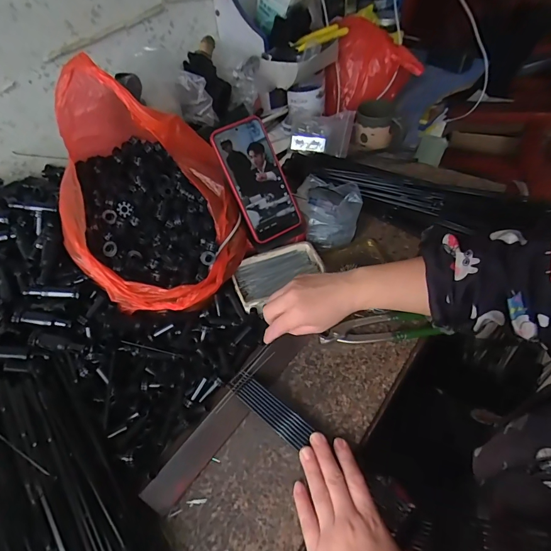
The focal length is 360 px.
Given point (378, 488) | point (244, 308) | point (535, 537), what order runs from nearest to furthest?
point (535, 537)
point (244, 308)
point (378, 488)

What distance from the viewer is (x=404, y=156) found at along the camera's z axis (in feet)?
2.403

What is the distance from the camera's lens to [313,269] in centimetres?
52.7

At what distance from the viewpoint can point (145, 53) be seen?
0.602 m

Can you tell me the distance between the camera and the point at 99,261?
0.427 meters

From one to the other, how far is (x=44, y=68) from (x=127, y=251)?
0.377 metres

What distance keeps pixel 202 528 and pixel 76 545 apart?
0.111m

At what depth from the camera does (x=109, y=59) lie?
64.5cm

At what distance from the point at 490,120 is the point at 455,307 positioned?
1166mm

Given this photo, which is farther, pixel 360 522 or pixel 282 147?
pixel 282 147

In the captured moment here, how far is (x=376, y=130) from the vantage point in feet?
2.530

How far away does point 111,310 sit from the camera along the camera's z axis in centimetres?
42.8

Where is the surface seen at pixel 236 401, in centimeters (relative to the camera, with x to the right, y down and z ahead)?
(-4.5, 14.5, 41.1)

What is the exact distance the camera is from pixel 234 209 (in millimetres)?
511

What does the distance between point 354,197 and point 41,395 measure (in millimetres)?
488

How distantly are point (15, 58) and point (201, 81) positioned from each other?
0.930 ft

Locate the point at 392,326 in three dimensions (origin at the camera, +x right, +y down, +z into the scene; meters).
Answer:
(0.156, 0.068, 0.478)

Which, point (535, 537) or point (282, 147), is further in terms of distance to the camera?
point (282, 147)

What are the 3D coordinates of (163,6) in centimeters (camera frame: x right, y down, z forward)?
(-21.1, -50.8, 67.7)

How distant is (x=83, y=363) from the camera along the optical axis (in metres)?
0.412

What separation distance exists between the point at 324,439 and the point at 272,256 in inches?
10.47

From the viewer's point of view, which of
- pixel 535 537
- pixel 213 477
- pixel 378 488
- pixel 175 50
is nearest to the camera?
pixel 535 537
